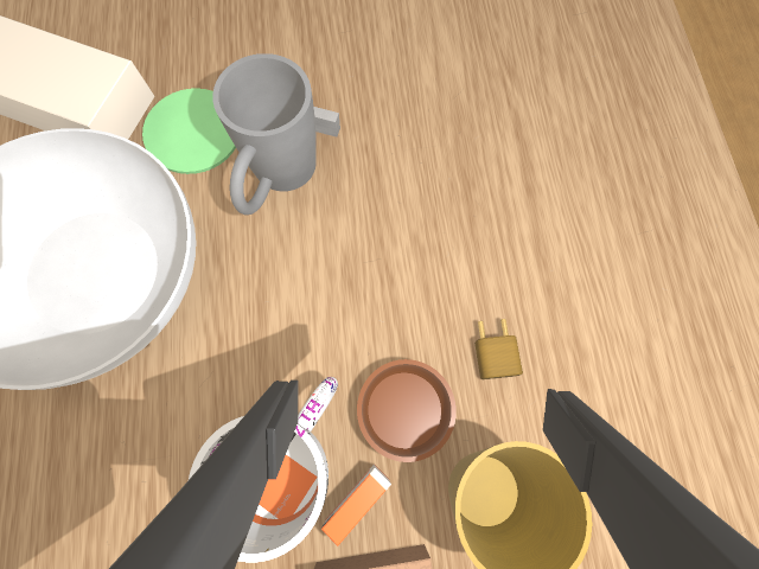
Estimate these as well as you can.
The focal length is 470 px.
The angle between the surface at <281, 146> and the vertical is 2 degrees.
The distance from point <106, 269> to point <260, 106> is 188 millimeters.
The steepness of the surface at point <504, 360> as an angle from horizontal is 0 degrees.
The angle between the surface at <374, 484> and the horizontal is 0 degrees.
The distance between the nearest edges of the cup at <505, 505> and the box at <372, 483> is 41 millimeters.
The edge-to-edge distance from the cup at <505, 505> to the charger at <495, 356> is 52 millimeters.
